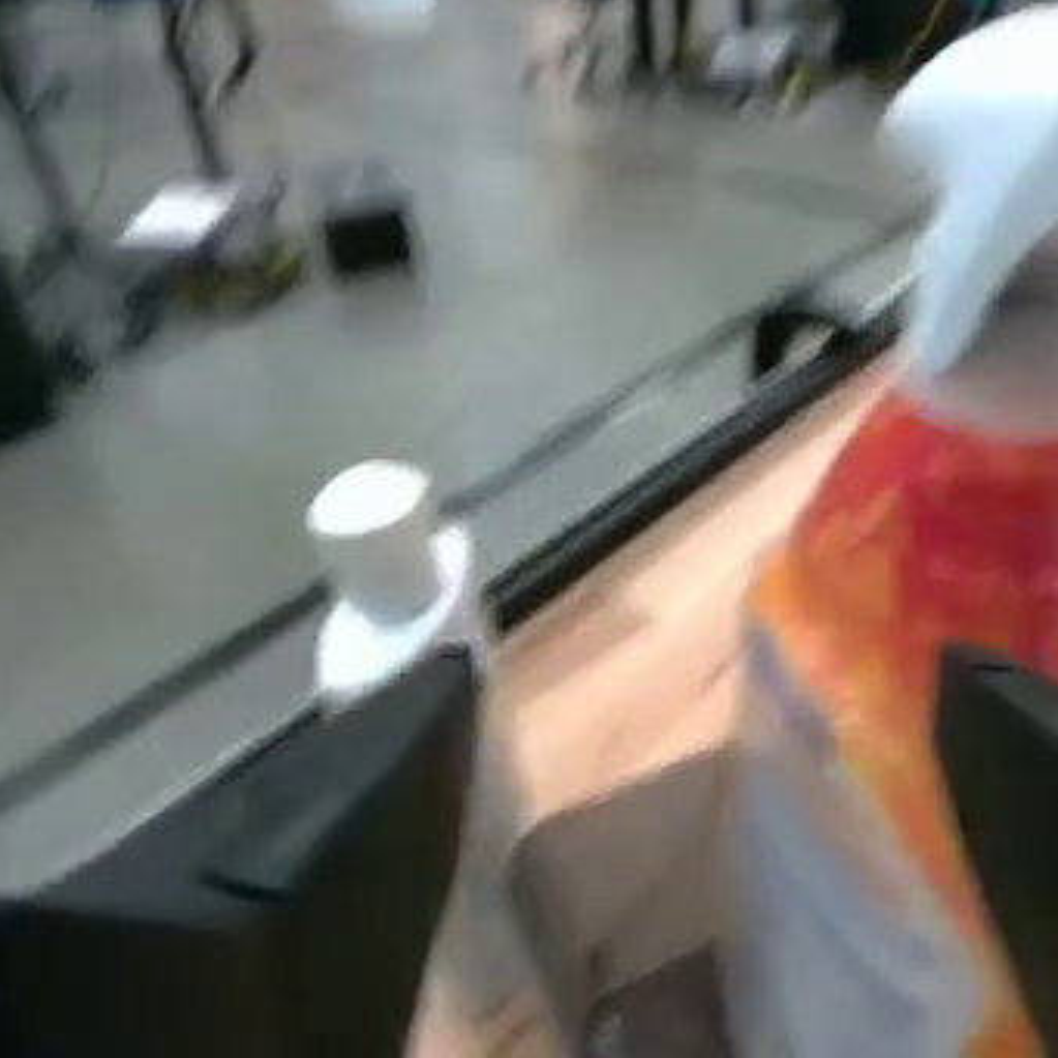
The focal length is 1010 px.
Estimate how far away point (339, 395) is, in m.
2.491
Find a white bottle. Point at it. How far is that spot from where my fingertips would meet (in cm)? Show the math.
Where the fingertips would meet: at (713, 685), depth ~ 11.0 cm
White bottle: at (395, 556), depth ~ 23.6 cm
Forward = object depth - fingertip depth = 23.6 - 11.0 = 12.6 cm
Right of the fingertips ~ -6.3 cm
Down from the fingertips ~ -0.8 cm
Straight-line distance = sqrt(forward**2 + right**2 + down**2) = sqrt(12.6**2 + (-6.3)**2 + (-0.8)**2) = 14.1 cm
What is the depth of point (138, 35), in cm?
449.5
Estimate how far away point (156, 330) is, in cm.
288.6
